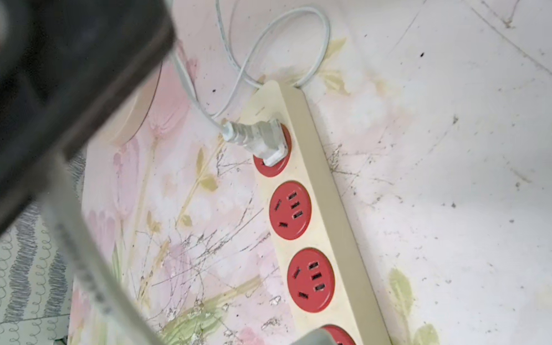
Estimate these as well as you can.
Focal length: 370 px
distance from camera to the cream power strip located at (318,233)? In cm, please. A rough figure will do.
23 cm.

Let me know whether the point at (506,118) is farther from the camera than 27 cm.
No.

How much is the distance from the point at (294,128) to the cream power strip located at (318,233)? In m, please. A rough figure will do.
0.07 m.

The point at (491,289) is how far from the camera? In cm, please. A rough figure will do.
19 cm.

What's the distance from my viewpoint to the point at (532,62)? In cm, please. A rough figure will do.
19 cm.

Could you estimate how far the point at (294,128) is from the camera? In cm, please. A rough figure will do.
26 cm.

